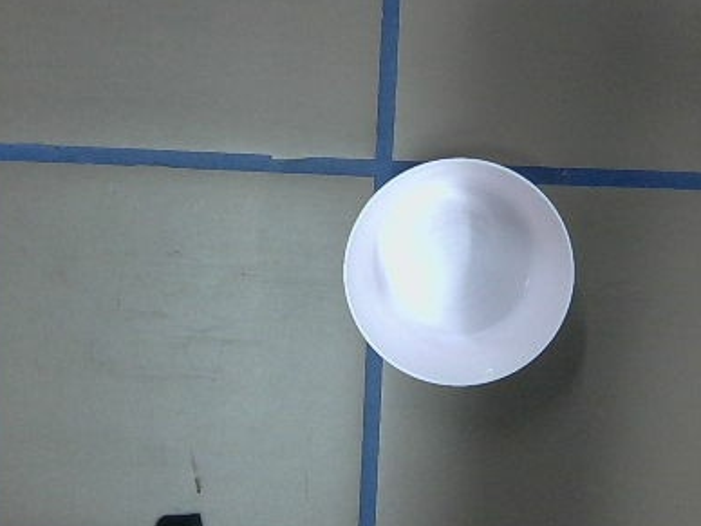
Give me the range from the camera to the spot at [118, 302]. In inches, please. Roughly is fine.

19 inches

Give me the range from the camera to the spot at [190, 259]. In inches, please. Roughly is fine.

19 inches

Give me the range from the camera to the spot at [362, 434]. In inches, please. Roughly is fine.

19 inches

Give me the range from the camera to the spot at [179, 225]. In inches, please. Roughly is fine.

19 inches

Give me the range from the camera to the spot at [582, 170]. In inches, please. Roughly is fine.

18 inches

